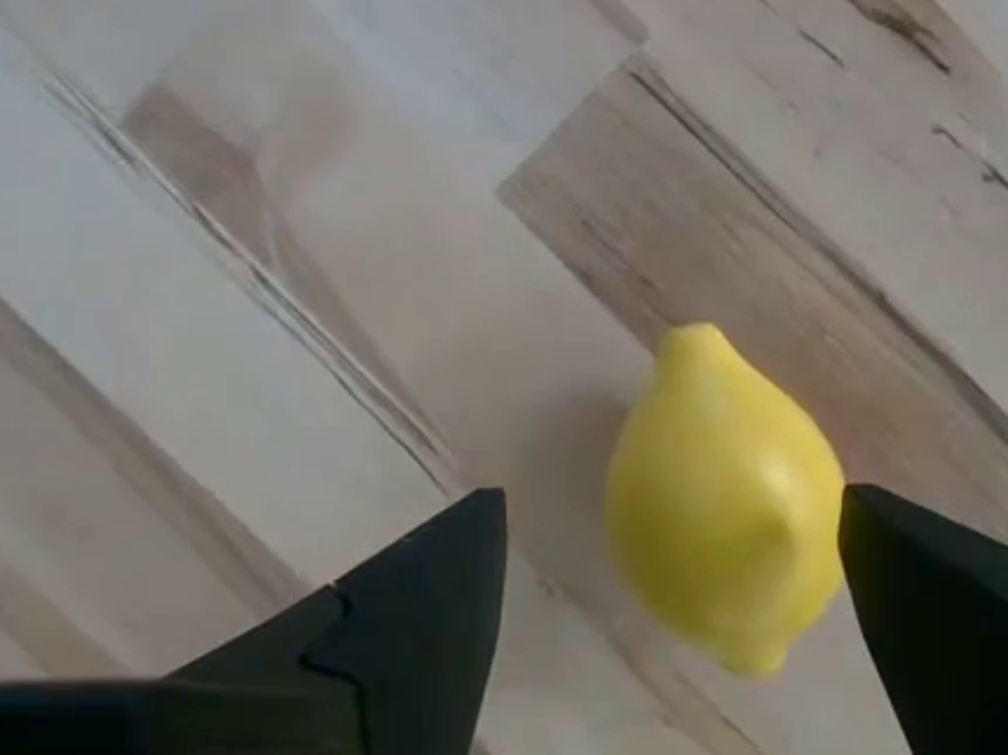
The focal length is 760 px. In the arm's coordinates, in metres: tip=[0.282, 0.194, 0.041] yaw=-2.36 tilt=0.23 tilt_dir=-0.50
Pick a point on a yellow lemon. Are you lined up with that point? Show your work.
Yellow lemon: pixel (727, 479)
Spot straight below the gripper: (686, 479)
Error right in the image: about 0.007 m
Error up in the image: about 0.000 m
Image right, in the arm's axes = (cos(yaw), sin(yaw)) = (cos(-2.36), sin(-2.36)) = (-0.710, -0.704)
Image up, in the arm's axes = (-sin(yaw), cos(yaw)) = (0.704, -0.710)
Move = error right * image right + error up * image up = 0.007 * (-0.710, -0.704) + 0.000 * (0.704, -0.710) = (-0.005, -0.005) m
Target = tip + move = (0.282, 0.194) + (-0.005, -0.005) = (0.277, 0.189) m
Length of the move = sqrt((-0.005)^2 + (-0.005)^2) = 0.007 m
Lined up (within 0.02 m)? 0.007 < 0.02, so yes
